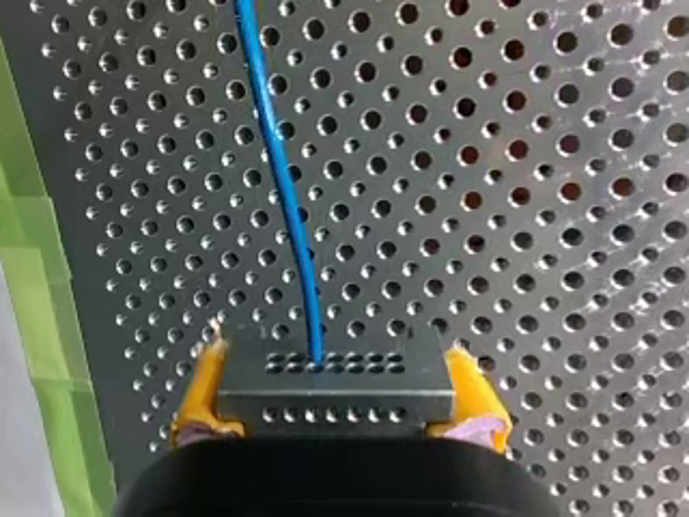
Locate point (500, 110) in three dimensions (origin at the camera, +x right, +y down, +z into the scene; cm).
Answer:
(6.5, -6.1, 27.4)

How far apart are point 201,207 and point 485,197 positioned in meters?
0.137

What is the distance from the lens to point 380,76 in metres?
0.280

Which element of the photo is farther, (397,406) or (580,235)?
(580,235)

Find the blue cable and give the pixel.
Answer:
(285, 184)

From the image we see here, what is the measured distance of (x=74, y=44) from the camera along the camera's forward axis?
305mm

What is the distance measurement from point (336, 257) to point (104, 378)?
0.159m

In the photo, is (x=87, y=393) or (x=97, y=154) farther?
(x=87, y=393)

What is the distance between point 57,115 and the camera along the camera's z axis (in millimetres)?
318

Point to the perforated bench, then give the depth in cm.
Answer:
(565, 216), 28.3 cm

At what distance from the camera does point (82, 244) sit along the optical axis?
0.339 meters

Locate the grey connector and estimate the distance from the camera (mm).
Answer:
(336, 408), 110 mm

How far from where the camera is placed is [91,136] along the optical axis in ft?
1.043

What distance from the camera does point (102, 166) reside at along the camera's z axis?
322 mm

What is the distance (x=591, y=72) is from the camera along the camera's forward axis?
26.4 cm

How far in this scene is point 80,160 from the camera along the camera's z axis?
1.061 feet

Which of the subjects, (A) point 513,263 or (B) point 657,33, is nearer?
(B) point 657,33

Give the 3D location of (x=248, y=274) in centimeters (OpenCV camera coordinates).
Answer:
(-4.8, 0.8, 32.5)

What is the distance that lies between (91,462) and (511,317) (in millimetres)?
265

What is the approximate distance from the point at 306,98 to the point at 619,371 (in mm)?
188
